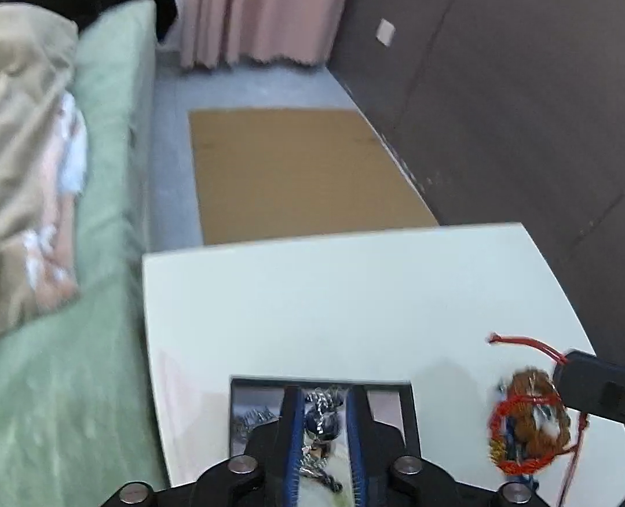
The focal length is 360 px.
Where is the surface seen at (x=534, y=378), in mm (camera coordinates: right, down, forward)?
(194, 103, 252)

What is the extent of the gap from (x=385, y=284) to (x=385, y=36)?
1.248m

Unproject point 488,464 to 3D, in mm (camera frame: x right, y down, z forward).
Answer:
(141, 163, 221)

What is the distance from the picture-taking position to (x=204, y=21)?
1.187 m

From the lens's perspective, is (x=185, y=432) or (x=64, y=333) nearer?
(x=185, y=432)

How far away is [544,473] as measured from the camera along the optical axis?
21.9 cm

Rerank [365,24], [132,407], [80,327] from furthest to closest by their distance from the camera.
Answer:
[365,24]
[80,327]
[132,407]

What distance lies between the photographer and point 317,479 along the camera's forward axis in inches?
7.59

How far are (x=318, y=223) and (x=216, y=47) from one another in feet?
3.219

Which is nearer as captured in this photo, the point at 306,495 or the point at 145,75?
the point at 306,495

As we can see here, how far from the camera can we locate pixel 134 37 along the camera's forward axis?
602 mm

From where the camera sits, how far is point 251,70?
150.0cm

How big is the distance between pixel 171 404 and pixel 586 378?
9.11 inches

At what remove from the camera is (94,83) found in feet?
1.501

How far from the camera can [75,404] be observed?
0.632ft

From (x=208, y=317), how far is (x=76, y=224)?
0.556 ft

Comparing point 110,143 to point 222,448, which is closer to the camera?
point 222,448

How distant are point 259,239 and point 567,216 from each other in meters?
0.738

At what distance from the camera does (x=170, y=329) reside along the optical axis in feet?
0.793

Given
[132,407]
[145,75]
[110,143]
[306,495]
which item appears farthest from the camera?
[145,75]

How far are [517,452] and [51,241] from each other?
42.8cm

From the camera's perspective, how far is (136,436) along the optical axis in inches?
7.71

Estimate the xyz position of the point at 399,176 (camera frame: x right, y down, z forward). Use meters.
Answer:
(0.293, -0.268, 1.180)
